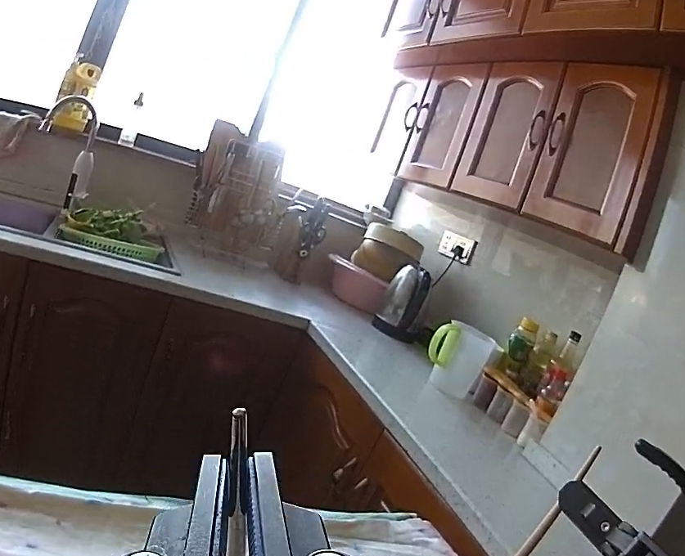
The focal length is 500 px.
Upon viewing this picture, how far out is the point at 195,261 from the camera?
140.3 cm

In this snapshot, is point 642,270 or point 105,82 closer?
point 642,270

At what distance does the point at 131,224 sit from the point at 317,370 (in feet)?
2.023

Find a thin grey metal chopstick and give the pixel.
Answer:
(235, 539)

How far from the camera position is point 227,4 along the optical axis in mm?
1679

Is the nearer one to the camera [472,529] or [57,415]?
[472,529]

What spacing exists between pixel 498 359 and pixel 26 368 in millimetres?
1195

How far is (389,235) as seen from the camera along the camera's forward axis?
1694 millimetres

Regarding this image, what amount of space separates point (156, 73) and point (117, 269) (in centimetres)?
93.5

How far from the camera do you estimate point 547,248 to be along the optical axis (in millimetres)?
1403

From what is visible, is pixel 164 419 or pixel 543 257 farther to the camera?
pixel 543 257

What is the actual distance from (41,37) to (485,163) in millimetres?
1533

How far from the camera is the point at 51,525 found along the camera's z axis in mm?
373

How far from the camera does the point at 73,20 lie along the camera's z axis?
4.799 feet

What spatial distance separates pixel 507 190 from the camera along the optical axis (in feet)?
3.930

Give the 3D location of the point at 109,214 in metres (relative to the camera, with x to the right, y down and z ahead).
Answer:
(-0.608, -0.181, 1.232)

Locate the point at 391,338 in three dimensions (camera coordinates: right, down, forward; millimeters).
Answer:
(148, 177, 1493)

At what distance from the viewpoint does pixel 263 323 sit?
125.9 cm
